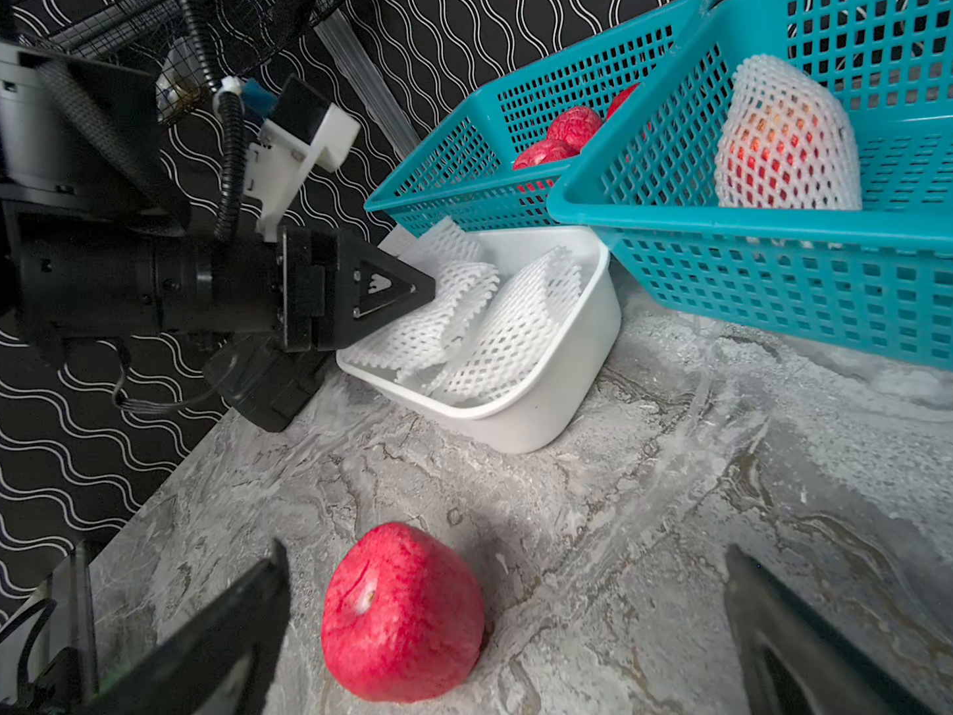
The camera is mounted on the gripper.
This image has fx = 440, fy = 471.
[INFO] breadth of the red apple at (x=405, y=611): 0.08 m
